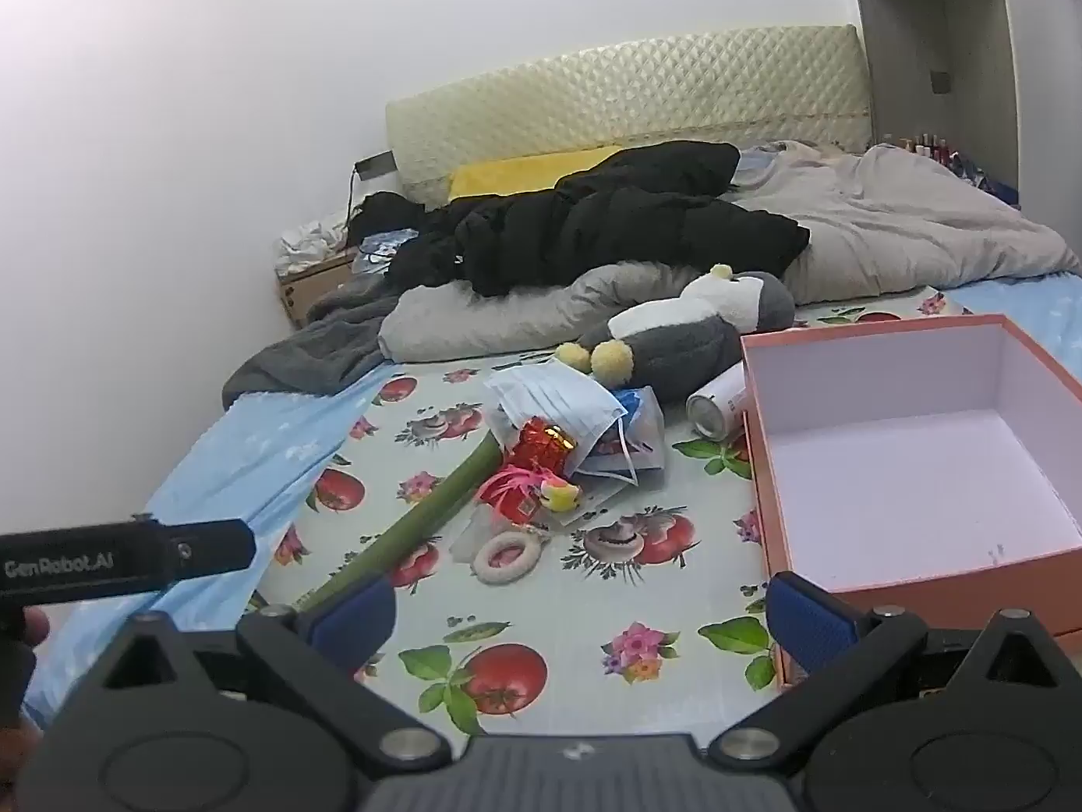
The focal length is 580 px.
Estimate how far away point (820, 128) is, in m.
1.771
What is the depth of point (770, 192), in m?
1.130
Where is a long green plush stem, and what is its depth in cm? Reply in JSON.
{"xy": [409, 530], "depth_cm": 57.0}
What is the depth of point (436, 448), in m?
0.728
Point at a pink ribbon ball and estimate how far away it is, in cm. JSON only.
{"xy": [514, 495], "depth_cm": 56.6}
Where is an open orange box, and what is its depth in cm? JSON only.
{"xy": [963, 456], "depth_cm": 49.5}
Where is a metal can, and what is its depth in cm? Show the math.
Position in the image: (717, 409)
Edges: (694, 428), (746, 393)
Size in pixels = sqrt((746 - 694)**2 + (428 - 393)**2) = 63 px
True size ~ 7.0 cm
Distance from the camera = focal length * true size / size in pixels = 580 * 7.0 / 63 = 64.4 cm
